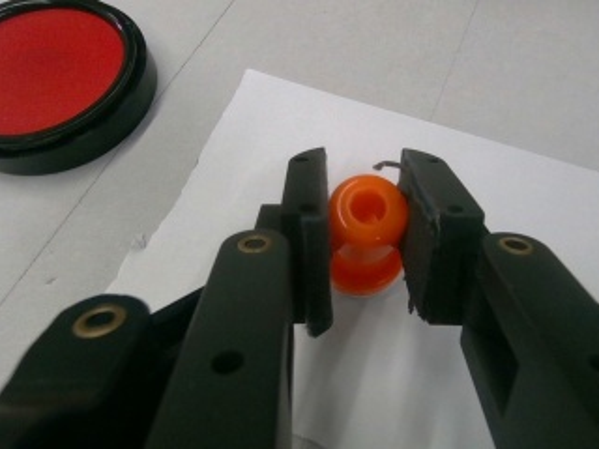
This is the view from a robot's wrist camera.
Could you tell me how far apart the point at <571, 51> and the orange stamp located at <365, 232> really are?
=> about 122 millimetres
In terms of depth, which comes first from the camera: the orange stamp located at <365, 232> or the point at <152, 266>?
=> the orange stamp located at <365, 232>
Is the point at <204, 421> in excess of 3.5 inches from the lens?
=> no
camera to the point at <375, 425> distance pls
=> about 100 millimetres
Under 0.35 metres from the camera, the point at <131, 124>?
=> yes
